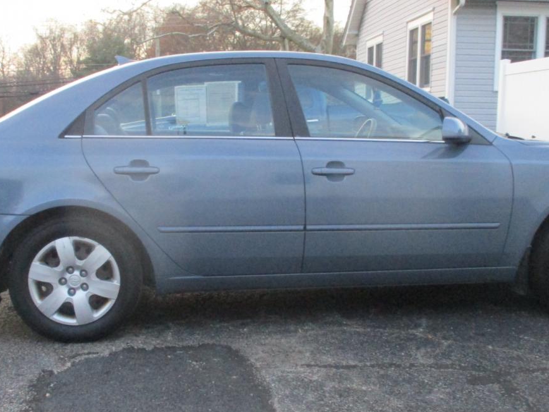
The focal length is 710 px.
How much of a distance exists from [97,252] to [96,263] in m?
0.06

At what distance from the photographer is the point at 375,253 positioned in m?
4.07

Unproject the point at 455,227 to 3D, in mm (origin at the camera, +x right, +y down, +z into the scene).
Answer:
(1043, 123, 4126)

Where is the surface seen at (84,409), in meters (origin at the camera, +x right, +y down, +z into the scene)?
(-0.82, 0.88, 3.03)

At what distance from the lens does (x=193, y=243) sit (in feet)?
12.7

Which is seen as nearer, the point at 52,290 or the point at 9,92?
the point at 52,290

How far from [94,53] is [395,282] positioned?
161 feet

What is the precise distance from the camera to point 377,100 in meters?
4.26

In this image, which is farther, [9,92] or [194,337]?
[9,92]

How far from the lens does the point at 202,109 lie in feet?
13.3

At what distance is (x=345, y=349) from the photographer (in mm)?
3792

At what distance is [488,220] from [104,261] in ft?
7.23

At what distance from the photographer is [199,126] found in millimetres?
4032

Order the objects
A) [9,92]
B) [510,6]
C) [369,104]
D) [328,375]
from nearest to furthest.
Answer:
1. [328,375]
2. [369,104]
3. [510,6]
4. [9,92]

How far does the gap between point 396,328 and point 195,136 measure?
1610 mm

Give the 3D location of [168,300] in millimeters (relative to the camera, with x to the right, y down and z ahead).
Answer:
(-727, 646, 4823)

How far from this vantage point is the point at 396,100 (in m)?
4.27

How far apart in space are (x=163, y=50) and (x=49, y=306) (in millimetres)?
37894

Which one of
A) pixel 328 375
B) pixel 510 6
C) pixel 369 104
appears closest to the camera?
pixel 328 375

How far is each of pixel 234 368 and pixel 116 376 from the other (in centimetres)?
58

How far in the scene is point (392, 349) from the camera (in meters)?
3.78

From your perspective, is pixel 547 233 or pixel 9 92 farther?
pixel 9 92

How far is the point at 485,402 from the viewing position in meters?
3.13
